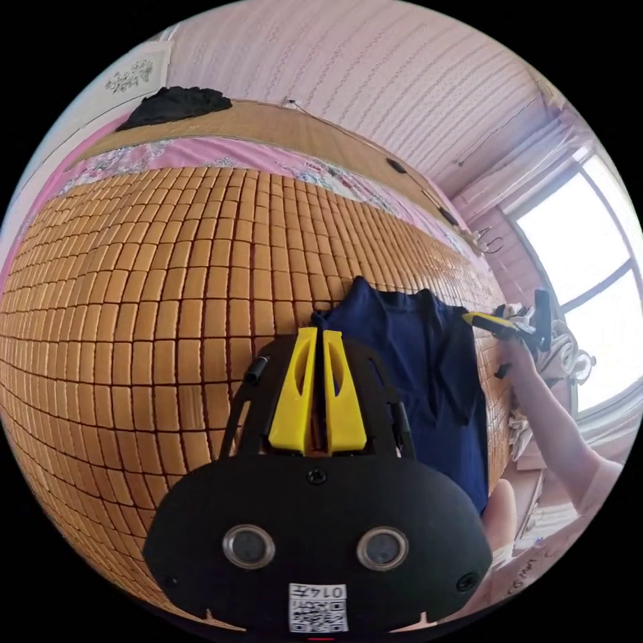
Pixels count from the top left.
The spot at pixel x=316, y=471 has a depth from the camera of 48mm.
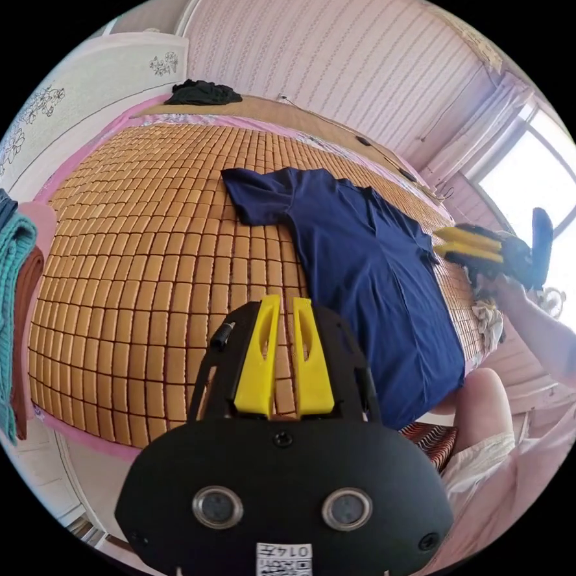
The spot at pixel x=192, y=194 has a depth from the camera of 258mm.
